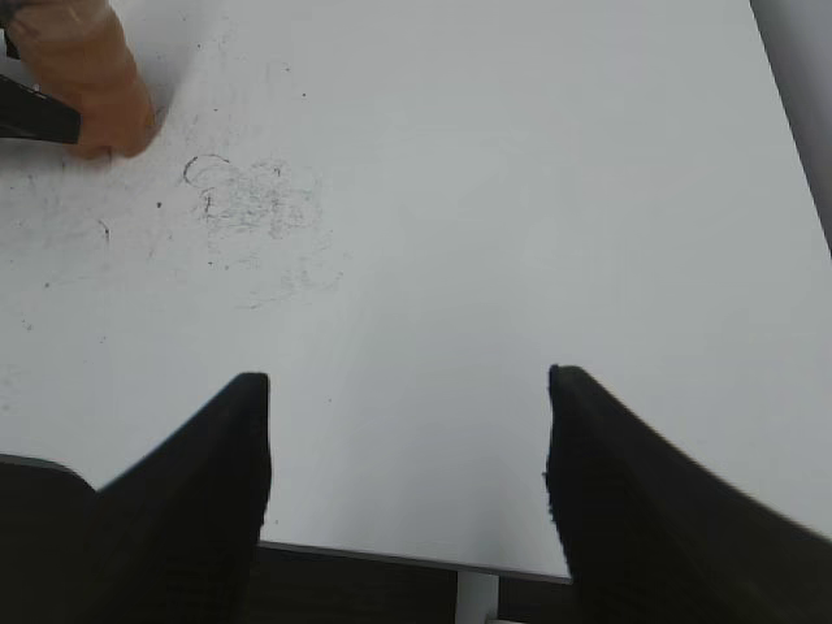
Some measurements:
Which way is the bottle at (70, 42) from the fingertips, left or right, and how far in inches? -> left 6.8
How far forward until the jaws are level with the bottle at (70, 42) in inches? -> 10.4
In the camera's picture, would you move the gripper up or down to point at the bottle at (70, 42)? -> up
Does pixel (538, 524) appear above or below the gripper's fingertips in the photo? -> below
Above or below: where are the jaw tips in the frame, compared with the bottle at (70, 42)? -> below
